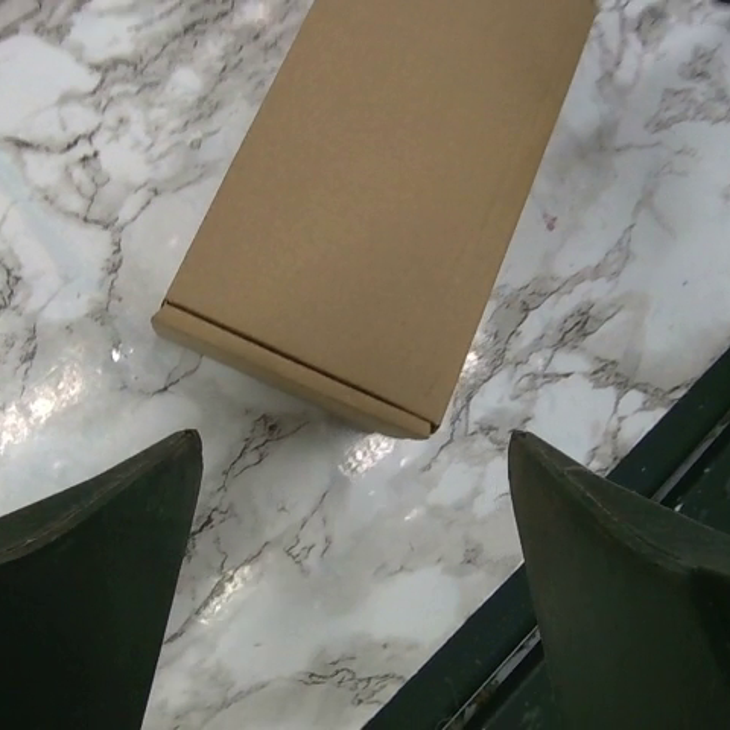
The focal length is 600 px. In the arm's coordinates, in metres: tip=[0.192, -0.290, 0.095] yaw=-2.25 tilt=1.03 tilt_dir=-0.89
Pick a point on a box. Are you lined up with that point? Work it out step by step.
Box: pixel (338, 272)
Where the gripper would land if it went straight down: (290, 447)
Gap right in the image ≈ 0.003 m
Gap up in the image ≈ 0.052 m
Image right, in the arm's axes = (cos(yaw), sin(yaw)) = (cos(-2.25), sin(-2.25)) = (-0.628, -0.778)
Image up, in the arm's axes = (-sin(yaw), cos(yaw)) = (0.778, -0.628)
Move = gap right · image right + gap up · image up = 0.003 · (-0.628, -0.778) + 0.052 · (0.778, -0.628) = (0.039, -0.035) m
Goal = tip + move = (0.192, -0.290) + (0.039, -0.035) = (0.231, -0.325) m
Distance to move = √(0.039² + (-0.035)²) = 0.052 m
Lined up (within 0.02 m)? 0.052 ≥ 0.02, so no
